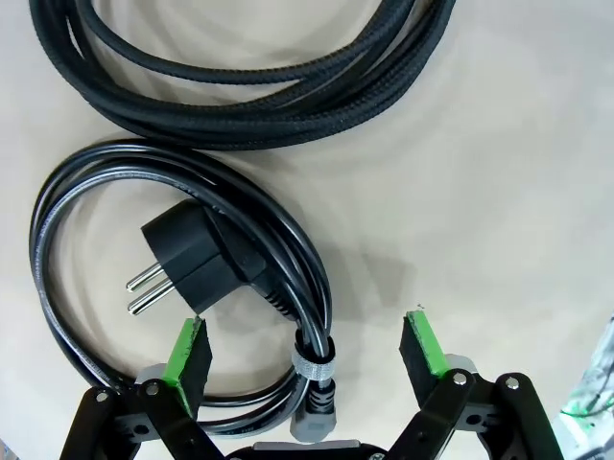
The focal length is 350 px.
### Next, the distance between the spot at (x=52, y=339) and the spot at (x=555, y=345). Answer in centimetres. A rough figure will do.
Approx. 31 centimetres

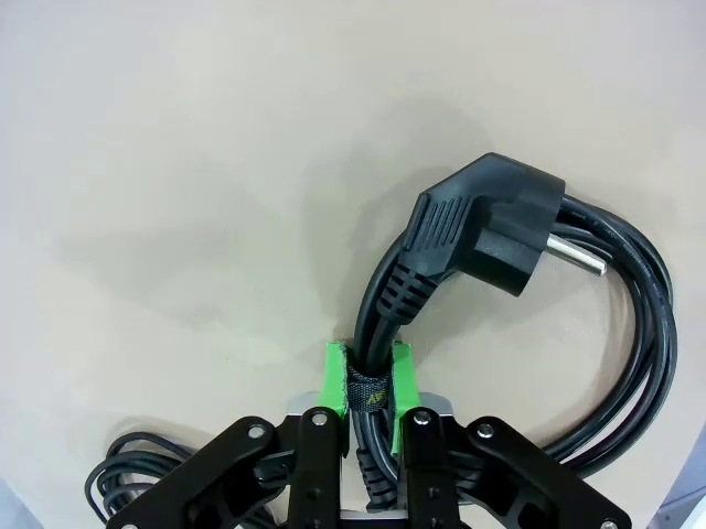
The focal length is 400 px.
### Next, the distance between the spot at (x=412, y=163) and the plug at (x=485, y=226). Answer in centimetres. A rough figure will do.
Approx. 3 centimetres

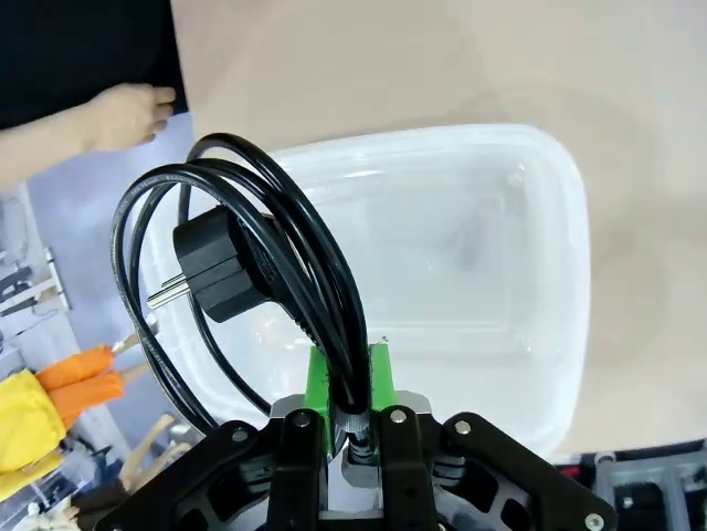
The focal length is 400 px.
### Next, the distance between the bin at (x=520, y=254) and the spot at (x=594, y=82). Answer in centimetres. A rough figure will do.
Approx. 15 centimetres

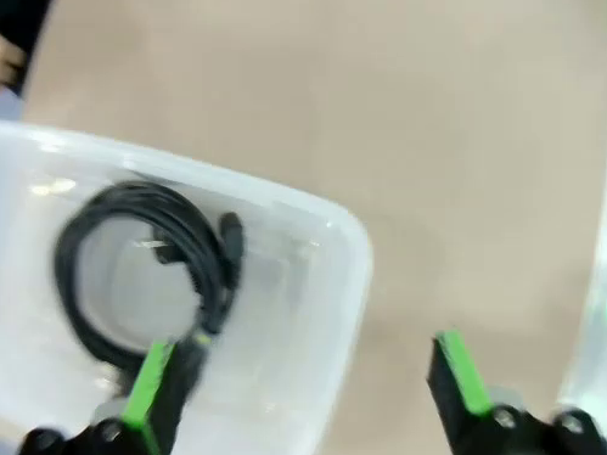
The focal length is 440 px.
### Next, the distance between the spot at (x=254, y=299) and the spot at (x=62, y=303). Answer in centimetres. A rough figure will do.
Approx. 16 centimetres

